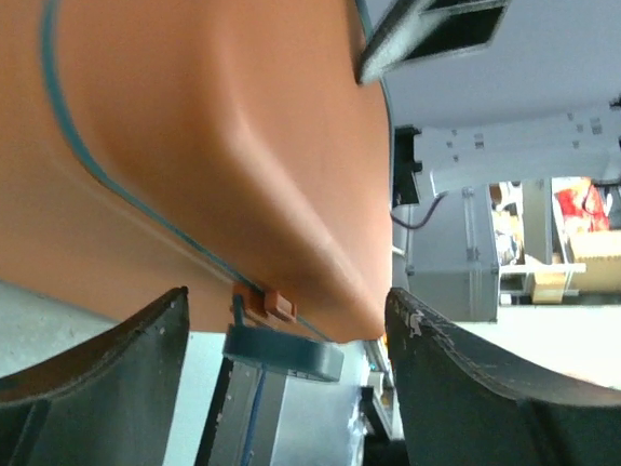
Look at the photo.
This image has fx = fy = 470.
the spot at <291, 50> to the kit at <154, 118> depth separation:
0.03 metres
the spot at <435, 91> depth value:
0.54 metres
deeper object, the spot at <174, 114> vs the spot at <335, 26>:
the spot at <335, 26>
depth to the spot at <185, 410>:
0.33 metres
lens-to-spot at <472, 132> distance:
0.49 metres
the spot at <66, 354> depth (from camera):
0.09 metres
distance from the kit at <154, 118> to the spot at <185, 410>:
0.29 metres
Euclidean the spot at <174, 114>–the spot at <335, 26>:
0.10 metres
